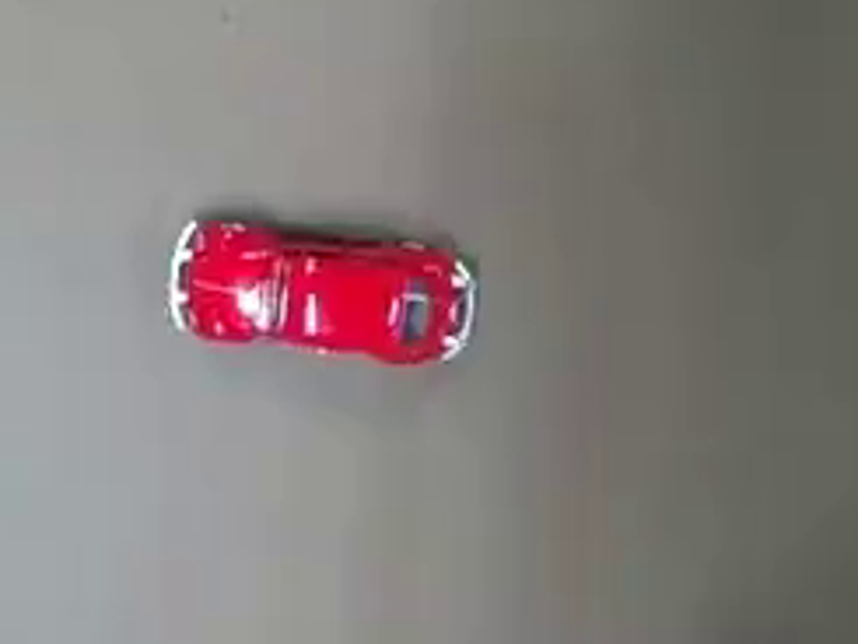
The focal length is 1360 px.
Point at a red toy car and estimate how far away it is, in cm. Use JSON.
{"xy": [390, 302], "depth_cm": 50.7}
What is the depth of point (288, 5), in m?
0.52
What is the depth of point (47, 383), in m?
0.55
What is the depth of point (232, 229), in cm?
51.9
